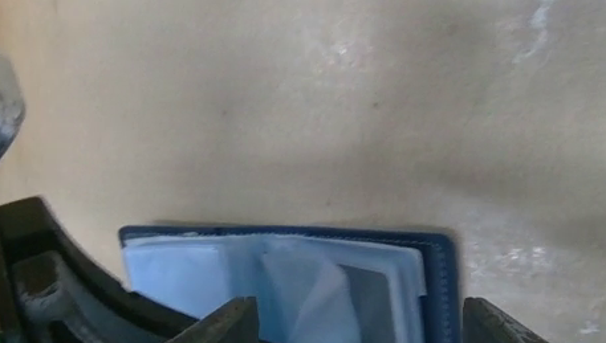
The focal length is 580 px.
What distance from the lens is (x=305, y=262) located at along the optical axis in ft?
0.699

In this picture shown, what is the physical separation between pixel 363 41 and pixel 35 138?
0.206 meters

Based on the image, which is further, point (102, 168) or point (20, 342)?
point (102, 168)

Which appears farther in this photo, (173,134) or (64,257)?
(173,134)

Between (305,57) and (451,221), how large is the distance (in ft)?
0.247

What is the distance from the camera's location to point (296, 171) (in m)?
0.217

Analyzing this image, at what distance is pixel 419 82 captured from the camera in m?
0.179

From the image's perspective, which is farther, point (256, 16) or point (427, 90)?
point (256, 16)

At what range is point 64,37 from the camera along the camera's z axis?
0.927 ft

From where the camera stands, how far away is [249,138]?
227mm

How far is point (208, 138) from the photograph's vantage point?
24.0 cm

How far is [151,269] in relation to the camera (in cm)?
26.0

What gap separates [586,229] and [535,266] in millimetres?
20

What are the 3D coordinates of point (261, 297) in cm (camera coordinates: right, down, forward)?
(-1.6, 5.0, 22.8)

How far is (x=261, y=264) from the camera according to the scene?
0.745 ft

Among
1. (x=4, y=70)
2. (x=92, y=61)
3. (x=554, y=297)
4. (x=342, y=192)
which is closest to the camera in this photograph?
(x=4, y=70)

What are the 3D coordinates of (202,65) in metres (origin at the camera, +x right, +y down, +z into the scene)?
(-0.038, -0.041, 0.233)

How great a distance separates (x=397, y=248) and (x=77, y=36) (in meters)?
0.181

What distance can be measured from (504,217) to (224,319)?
0.094 meters

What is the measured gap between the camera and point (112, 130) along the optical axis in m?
0.277

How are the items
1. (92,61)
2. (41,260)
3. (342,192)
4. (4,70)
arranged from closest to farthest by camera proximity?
(4,70)
(41,260)
(342,192)
(92,61)

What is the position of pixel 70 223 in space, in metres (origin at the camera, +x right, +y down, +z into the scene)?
(-0.121, 0.028, 0.316)
